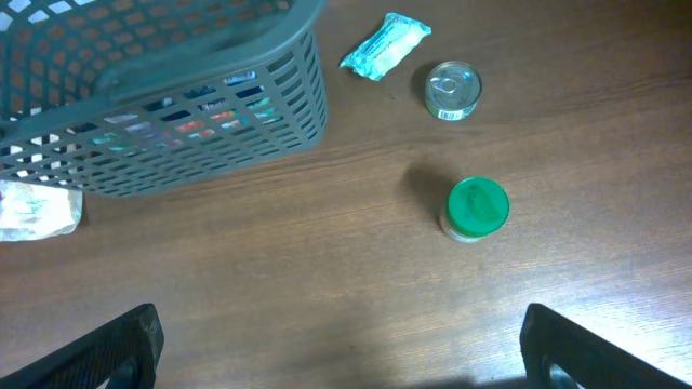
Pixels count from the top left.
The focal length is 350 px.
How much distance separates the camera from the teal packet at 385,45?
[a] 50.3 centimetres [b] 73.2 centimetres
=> a
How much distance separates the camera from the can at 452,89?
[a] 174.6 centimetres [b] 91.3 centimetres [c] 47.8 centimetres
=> c
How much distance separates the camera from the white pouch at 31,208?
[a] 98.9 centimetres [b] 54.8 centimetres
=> b
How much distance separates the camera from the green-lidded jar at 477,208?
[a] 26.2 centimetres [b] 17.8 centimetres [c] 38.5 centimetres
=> c
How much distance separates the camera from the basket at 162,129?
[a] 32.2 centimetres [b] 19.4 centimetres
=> a
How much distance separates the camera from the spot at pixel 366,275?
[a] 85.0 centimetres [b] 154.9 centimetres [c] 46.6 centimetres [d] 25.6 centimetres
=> c
